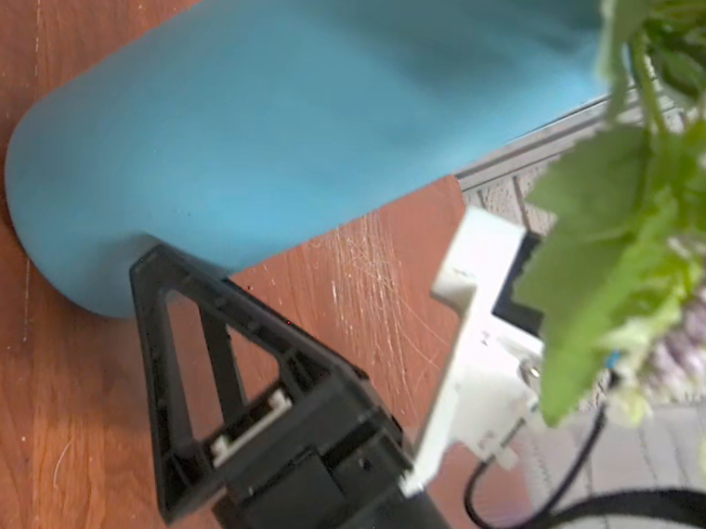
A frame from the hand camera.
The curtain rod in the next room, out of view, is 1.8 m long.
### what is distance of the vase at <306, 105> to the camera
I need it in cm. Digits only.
18.6

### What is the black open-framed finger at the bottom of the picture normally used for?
Gripping objects

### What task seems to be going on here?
Handling a blue cylindrical object

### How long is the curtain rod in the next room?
1.8 m

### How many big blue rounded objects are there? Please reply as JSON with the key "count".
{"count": 1}

